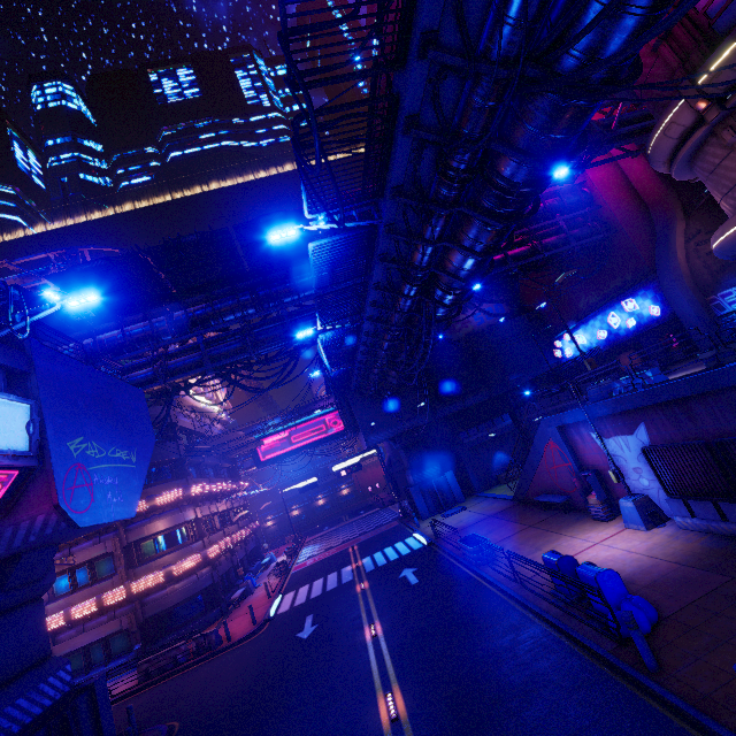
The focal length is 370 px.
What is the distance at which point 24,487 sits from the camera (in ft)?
34.5

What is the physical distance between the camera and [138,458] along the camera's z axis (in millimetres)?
15836

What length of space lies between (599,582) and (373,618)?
33.4ft

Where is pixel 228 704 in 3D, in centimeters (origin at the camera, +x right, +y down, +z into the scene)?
(-517, 1244, 1361)

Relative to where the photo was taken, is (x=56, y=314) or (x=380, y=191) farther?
(x=56, y=314)

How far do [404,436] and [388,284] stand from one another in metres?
20.7

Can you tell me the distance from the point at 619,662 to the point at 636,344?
26759 millimetres

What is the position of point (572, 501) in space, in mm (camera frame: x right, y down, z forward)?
(10236, 6718, 18453)

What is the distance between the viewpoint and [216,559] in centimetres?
2752

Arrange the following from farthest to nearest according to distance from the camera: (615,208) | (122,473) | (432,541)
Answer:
(615,208), (432,541), (122,473)

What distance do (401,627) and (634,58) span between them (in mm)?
17325

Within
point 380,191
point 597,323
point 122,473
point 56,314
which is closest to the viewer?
point 380,191

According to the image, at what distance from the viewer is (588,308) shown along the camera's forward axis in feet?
100

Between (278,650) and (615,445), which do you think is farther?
(278,650)

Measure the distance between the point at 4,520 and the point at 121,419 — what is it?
18.6 feet

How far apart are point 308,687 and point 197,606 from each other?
56.0 ft

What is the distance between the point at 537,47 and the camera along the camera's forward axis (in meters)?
6.32

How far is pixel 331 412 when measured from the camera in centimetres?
5150

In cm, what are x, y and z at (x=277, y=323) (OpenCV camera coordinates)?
(-563, -276, 2294)

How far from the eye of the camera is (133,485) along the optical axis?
14.7m

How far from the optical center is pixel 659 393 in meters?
11.8

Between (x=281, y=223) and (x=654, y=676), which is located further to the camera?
(x=281, y=223)

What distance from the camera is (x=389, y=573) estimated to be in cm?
2105
